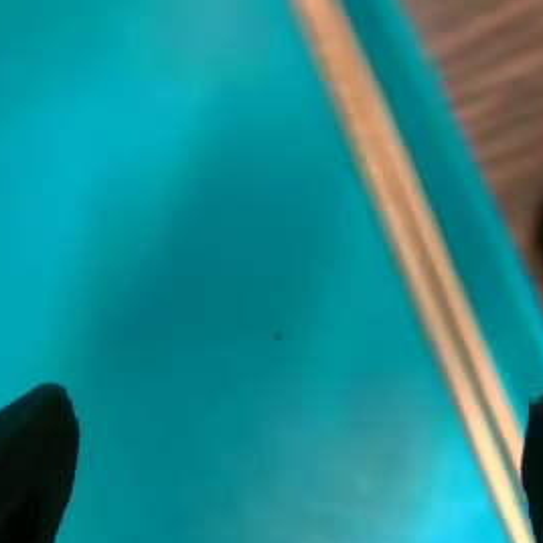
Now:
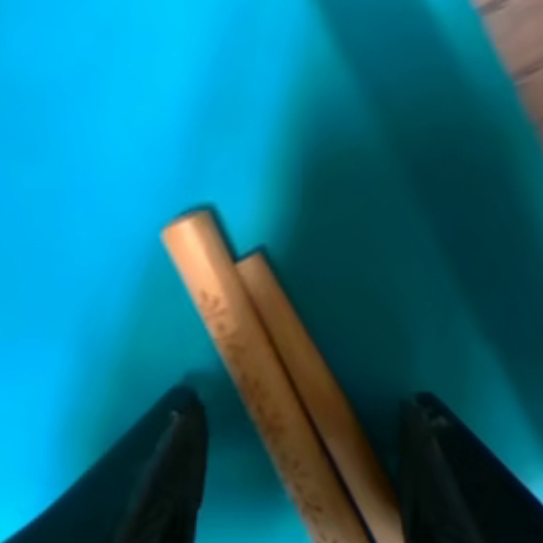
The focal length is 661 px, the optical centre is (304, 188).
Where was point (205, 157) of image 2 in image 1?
out of view
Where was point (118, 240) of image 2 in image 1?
[191, 26]
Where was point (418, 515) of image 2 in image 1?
on the gripper
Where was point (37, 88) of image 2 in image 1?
out of view
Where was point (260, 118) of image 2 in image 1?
out of view
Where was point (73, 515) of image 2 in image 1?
on the gripper
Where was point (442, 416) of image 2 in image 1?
on the gripper
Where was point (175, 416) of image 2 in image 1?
on the gripper
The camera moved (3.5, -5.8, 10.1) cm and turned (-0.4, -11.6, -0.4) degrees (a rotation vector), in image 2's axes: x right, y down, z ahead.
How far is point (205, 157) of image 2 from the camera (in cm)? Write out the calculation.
In image 1: out of view, so can't triangulate
Depth ≈ 9.6 cm
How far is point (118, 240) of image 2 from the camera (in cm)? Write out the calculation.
In image 1: (191, 26)
Lens distortion: small
Without the rotation = (191, 26) rotated by (0.4, 11.6, 0.4) degrees = (327, 23)
Parallax in y = 23 - 240 = -217 px
Pixels from centre = 23 - 188 = -165 px
Depth = (focal length * move down - pixels from centre * move ahead) / parallax = (661 * (-5.8) - (-165) * 10.1) / (-217) = (-3833.8 - (-1666.5)) / (-217) = -2167.3 / (-217) = 10.0 cm
